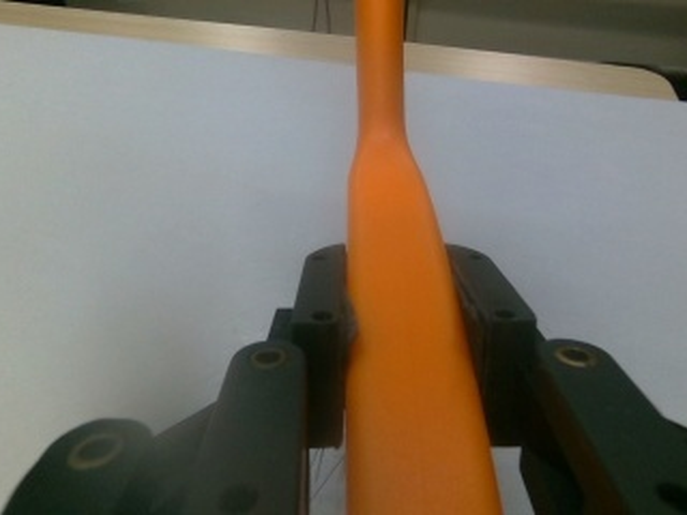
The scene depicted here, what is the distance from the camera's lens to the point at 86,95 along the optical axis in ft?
1.00

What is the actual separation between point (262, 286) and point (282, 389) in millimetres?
130

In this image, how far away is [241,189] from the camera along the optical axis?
0.772 ft

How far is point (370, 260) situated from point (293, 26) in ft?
4.73

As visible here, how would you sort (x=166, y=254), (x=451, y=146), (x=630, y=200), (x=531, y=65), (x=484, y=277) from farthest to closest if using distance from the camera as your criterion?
(x=531, y=65) > (x=451, y=146) > (x=630, y=200) > (x=166, y=254) > (x=484, y=277)

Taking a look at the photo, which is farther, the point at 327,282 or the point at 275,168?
the point at 275,168

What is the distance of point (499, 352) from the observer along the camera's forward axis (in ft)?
0.25

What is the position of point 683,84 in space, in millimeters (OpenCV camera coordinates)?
(895, -455, 1201)

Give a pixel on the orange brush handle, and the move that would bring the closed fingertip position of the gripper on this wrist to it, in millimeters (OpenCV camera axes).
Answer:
(402, 320), offset (0, 6, -24)

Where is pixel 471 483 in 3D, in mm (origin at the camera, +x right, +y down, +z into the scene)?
(18, 33, 67)

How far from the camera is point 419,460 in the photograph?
0.228 feet

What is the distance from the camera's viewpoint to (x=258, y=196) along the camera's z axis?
9.13 inches

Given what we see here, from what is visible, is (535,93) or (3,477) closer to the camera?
(3,477)

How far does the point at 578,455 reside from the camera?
0.06 m

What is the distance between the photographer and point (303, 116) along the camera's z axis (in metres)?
0.28

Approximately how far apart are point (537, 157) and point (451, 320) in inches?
7.83

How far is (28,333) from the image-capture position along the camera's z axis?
176 millimetres

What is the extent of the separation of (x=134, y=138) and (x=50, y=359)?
0.14 metres
